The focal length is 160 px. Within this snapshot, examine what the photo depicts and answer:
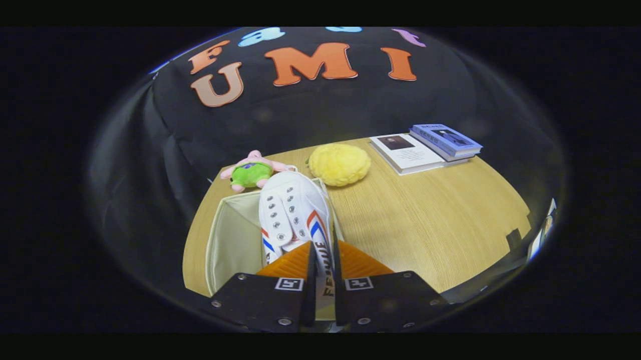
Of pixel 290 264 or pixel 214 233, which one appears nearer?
pixel 290 264

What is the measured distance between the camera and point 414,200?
0.380 metres

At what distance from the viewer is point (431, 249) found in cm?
26.5

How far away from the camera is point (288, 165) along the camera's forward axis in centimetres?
55.9

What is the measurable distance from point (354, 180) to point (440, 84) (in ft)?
2.747

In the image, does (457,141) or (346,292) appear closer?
(346,292)

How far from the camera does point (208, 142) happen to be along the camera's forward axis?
2.303ft

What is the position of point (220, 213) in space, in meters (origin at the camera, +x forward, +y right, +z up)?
(0.252, -0.190, -0.056)

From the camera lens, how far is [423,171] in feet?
1.522

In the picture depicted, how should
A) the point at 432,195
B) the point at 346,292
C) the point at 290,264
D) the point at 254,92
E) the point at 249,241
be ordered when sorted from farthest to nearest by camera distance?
the point at 254,92
the point at 432,195
the point at 249,241
the point at 290,264
the point at 346,292

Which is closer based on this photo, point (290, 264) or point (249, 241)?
point (290, 264)

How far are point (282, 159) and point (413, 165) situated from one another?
1.625ft

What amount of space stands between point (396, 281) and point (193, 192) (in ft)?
3.884

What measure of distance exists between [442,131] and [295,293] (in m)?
0.724

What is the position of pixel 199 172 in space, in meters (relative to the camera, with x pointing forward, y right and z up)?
(0.835, -0.812, 0.103)

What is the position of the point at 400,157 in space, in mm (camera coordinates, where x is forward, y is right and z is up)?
(488, 248, 108)

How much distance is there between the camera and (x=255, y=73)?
488 mm

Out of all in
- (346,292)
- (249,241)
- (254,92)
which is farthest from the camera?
(254,92)

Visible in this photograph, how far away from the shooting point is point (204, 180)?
0.905 m

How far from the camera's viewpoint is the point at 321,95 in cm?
60.9

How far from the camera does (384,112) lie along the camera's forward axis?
0.681 meters

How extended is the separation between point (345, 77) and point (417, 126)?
383 millimetres

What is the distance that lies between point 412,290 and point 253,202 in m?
0.286
